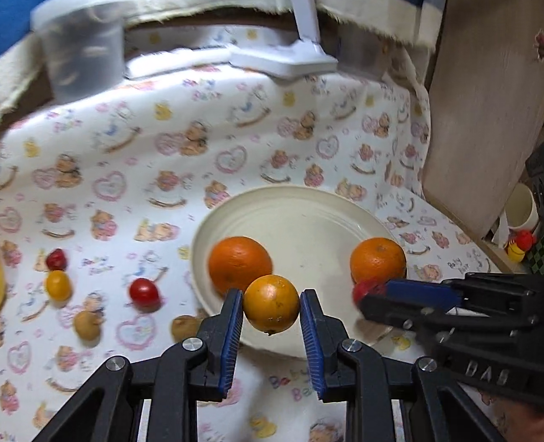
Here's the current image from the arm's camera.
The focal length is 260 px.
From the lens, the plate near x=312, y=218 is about 28 cm away.
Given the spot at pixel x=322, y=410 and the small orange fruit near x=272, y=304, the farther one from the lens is the spot at pixel x=322, y=410.
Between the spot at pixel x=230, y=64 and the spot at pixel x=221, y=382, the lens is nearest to the spot at pixel x=221, y=382.
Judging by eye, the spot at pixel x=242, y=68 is 24 cm from the camera.
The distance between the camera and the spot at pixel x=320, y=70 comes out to 26 cm.
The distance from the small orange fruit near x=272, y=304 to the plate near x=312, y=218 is 18 cm.
